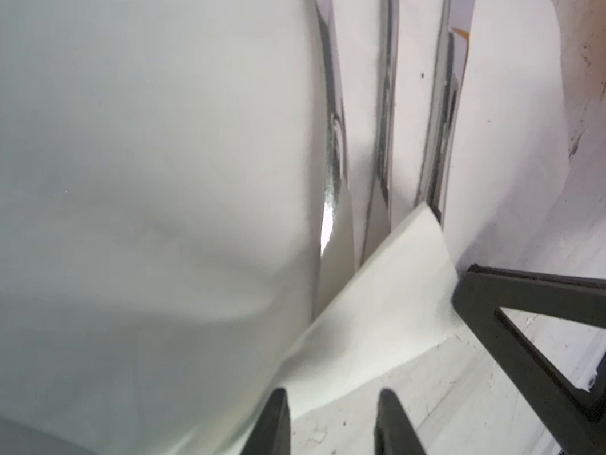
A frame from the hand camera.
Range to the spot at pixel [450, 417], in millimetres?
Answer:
189 millimetres
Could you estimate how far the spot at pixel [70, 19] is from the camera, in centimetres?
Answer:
6.6 centimetres
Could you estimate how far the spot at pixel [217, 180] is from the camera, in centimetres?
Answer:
8.9 centimetres
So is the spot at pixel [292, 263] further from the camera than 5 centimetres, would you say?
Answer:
yes
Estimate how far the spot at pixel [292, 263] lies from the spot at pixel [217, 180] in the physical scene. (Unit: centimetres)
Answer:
3.2 centimetres
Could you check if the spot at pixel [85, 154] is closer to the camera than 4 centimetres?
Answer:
no
